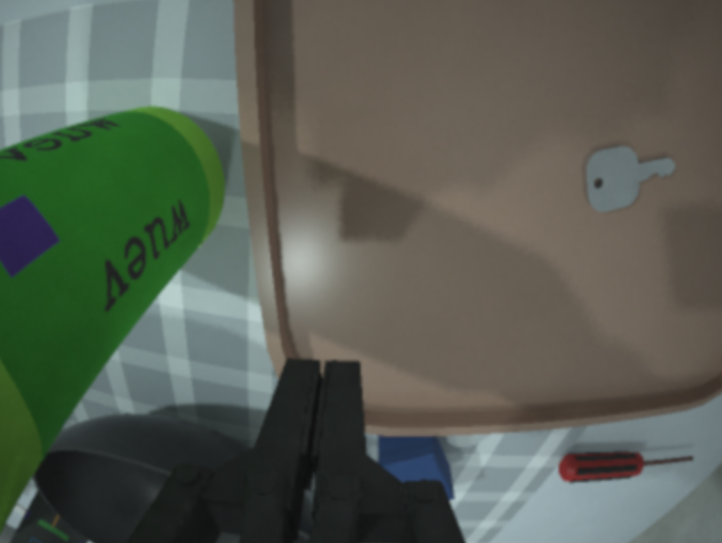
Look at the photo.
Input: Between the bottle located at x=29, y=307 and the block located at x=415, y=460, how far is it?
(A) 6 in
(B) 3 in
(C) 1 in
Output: A
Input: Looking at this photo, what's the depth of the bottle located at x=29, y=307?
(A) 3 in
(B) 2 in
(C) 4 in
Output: B
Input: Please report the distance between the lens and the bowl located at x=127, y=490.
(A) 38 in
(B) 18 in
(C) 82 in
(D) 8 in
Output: D
